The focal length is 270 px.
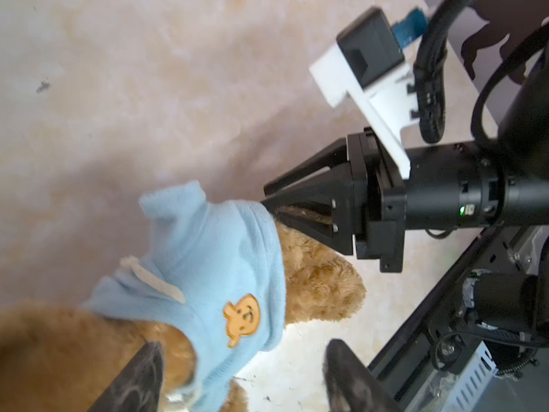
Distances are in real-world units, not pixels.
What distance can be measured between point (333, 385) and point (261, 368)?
0.211 m

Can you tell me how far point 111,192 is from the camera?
241 mm

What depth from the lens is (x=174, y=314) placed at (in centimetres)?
13.9

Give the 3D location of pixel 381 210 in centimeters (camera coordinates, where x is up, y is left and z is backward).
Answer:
(-0.2, -6.4, -17.6)

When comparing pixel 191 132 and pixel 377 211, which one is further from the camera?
pixel 191 132

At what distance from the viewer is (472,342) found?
1.239ft

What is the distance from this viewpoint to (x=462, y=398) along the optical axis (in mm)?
369

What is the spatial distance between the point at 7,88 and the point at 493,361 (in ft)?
2.082

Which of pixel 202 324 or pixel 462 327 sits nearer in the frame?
pixel 202 324

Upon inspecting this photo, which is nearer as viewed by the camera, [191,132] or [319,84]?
[319,84]

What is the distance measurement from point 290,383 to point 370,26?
0.294m

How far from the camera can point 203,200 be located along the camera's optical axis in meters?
0.170

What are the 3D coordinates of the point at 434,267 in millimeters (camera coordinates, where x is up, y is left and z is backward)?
(-76, -209, -394)

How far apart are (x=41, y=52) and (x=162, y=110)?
0.399 feet

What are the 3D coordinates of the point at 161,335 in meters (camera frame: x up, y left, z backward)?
(-0.062, 0.058, -0.133)

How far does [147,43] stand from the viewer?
0.919 feet

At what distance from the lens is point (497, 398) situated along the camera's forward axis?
1.287 feet

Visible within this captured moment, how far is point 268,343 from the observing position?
0.621 feet

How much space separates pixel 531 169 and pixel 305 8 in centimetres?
33.3

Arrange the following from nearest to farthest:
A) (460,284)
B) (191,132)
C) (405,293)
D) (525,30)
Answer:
1. (191,132)
2. (405,293)
3. (460,284)
4. (525,30)

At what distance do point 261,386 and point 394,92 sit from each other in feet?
0.870

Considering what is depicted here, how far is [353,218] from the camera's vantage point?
0.653 ft

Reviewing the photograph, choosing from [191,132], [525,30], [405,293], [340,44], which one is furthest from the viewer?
[525,30]
